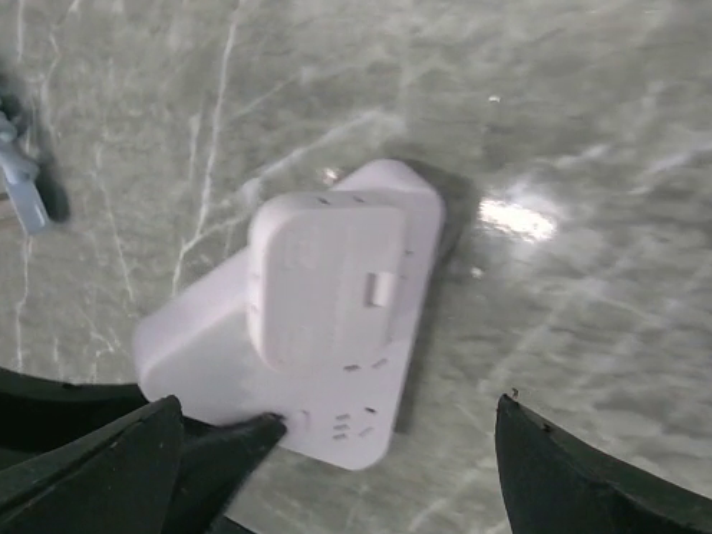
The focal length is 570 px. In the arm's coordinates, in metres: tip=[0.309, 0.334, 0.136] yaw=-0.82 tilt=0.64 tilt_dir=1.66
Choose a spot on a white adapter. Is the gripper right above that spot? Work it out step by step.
White adapter: pixel (297, 329)
Spot straight below the gripper: (488, 267)
Offset right in the picture ≈ -0.042 m
Offset up in the picture ≈ -0.004 m
Picture right, in the arm's axes = (cos(yaw), sin(yaw)) = (cos(-0.82), sin(-0.82)) = (0.682, -0.731)
Picture up, in the arm's axes = (-sin(yaw), cos(yaw)) = (0.731, 0.682)
Move = offset right × picture right + offset up × picture up = -0.042 × (0.682, -0.731) + (-0.004) × (0.731, 0.682) = (-0.032, 0.028) m
Goal = tip + move = (0.309, 0.334) + (-0.032, 0.028) = (0.277, 0.362) m
Distance to move = √((-0.032)² + 0.028²) = 0.043 m
Lined up (within 0.02 m)? 0.043 ≥ 0.02, so no
